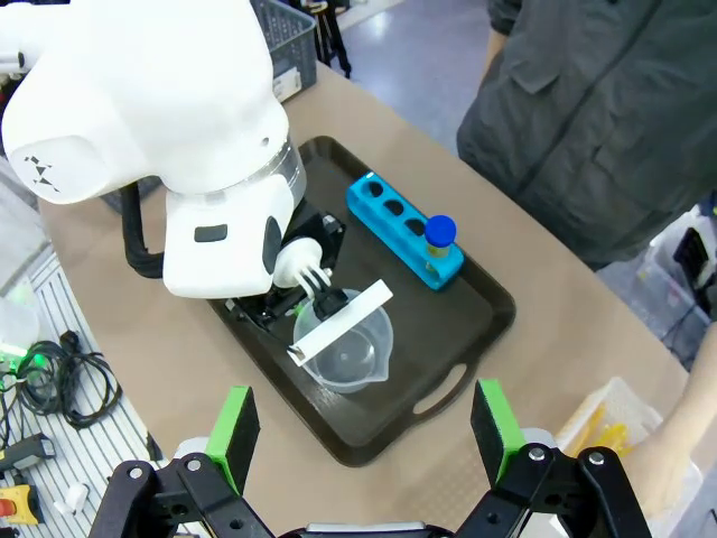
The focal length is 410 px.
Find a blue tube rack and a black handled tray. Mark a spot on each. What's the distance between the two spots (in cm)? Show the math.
Blue tube rack: at (394, 221), depth ≈ 49.0 cm
Black handled tray: at (444, 330), depth ≈ 49.6 cm
Offset in the image plane ≈ 14.7 cm
Depth offset = 49.6 − 49.0 = 0.6 cm
Total distance = √(offset in the image plane² + depth offset²) = √(14.7² + 0.6²) = 14.7 cm
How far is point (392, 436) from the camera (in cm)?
43.7
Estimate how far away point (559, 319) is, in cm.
49.4
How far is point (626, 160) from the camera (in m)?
0.398
